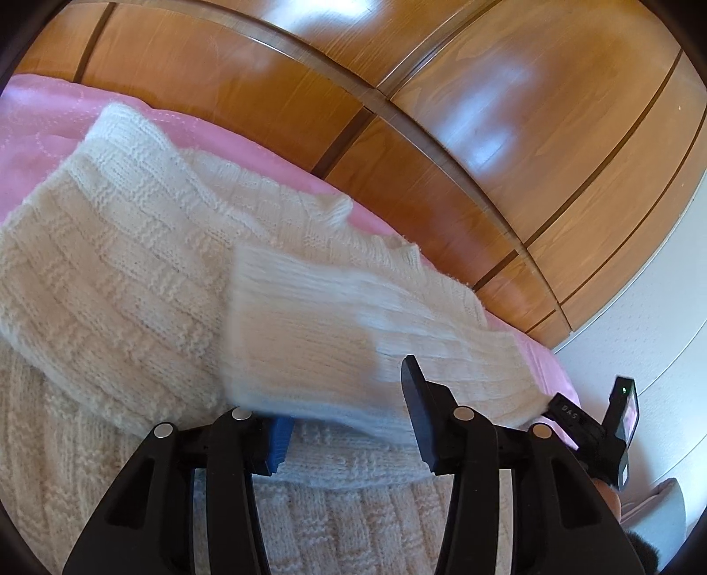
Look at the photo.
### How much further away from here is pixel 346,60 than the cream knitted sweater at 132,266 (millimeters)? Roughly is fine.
129 mm.

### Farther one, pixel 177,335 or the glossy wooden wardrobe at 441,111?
The glossy wooden wardrobe at 441,111.

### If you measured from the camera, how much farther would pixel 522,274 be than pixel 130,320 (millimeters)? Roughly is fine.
438 mm.

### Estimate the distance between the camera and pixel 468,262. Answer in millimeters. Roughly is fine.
454 mm.

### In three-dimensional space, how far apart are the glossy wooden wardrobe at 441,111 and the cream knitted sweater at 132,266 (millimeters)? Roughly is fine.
332 mm.

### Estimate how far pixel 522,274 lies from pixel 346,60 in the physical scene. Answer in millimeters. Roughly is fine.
521 mm.

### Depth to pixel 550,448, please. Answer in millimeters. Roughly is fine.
53 mm.

